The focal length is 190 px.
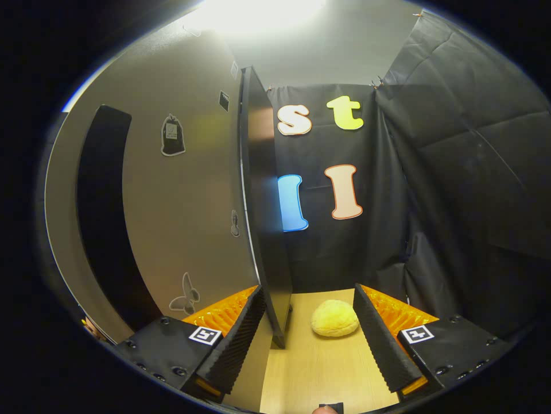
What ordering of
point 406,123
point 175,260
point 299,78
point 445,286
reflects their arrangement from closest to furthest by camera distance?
point 175,260 < point 445,286 < point 406,123 < point 299,78

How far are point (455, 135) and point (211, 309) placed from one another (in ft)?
2.29

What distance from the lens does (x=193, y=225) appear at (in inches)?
7.28

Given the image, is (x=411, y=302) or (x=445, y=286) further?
(x=411, y=302)

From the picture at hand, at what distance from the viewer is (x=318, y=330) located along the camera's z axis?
421mm

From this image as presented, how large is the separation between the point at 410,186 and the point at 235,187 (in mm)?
773

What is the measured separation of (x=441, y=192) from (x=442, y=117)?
1.021 ft

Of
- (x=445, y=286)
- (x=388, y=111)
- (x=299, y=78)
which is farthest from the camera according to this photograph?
(x=299, y=78)

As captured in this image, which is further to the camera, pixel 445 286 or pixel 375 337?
pixel 445 286

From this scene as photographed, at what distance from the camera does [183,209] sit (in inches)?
6.77

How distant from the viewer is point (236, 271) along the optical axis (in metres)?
0.27

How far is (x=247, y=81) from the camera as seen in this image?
13.49 inches

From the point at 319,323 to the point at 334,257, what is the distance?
47.1 centimetres

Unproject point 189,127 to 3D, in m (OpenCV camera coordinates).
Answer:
(-0.105, -0.103, 0.180)

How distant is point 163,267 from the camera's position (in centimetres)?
12.7

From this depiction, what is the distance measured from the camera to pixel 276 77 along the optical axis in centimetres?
90.9

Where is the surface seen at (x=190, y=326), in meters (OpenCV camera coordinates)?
(-0.050, 0.070, 0.071)

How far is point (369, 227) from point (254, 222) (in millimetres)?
705

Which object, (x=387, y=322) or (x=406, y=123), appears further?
(x=406, y=123)

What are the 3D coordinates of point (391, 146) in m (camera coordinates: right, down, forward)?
(0.565, -0.353, 0.745)

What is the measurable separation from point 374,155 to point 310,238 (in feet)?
1.93

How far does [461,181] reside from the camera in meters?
0.34

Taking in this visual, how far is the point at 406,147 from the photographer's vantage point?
631mm
